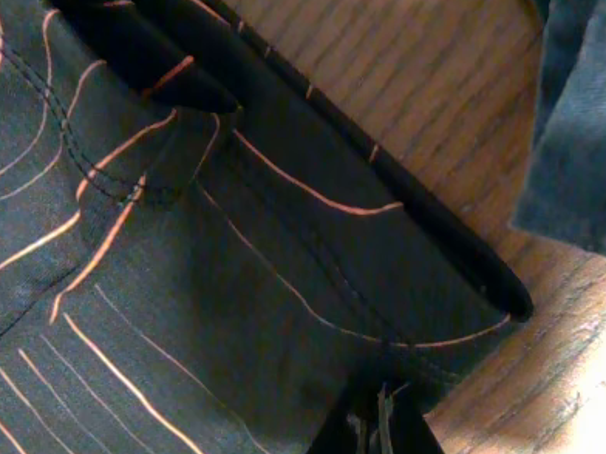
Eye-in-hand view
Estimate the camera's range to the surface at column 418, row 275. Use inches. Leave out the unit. 3.5
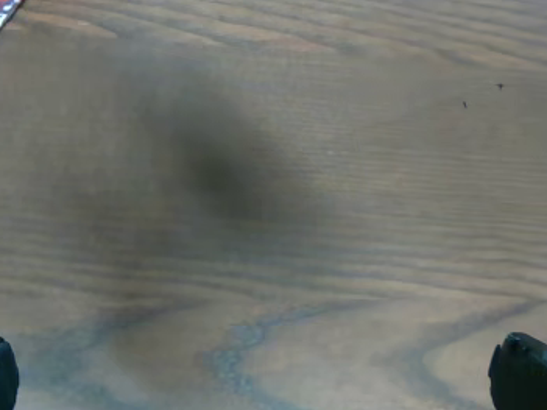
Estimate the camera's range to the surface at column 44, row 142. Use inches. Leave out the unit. 12.1
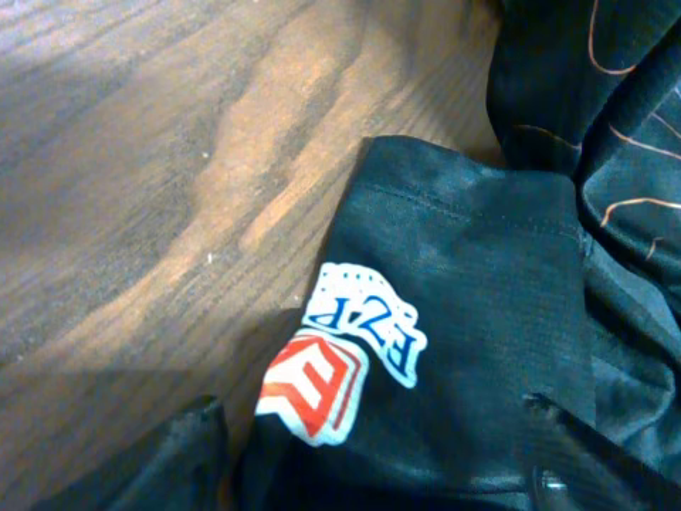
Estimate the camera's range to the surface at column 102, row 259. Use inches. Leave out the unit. 4.3
